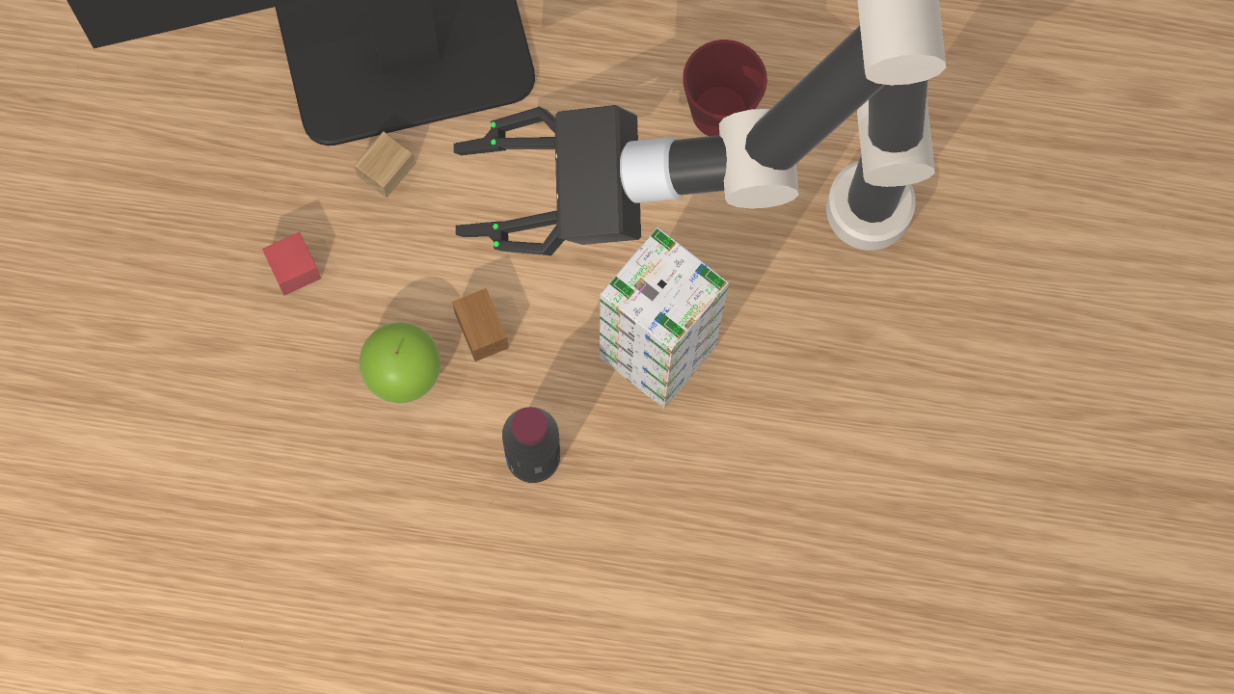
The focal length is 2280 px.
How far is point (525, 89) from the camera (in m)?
2.109
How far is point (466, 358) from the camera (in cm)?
205.4
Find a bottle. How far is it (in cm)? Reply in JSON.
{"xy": [531, 444], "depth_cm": 191.5}
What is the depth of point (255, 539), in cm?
201.0
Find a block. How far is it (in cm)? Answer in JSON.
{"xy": [385, 164], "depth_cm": 206.6}
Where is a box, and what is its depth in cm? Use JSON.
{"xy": [660, 317], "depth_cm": 184.7}
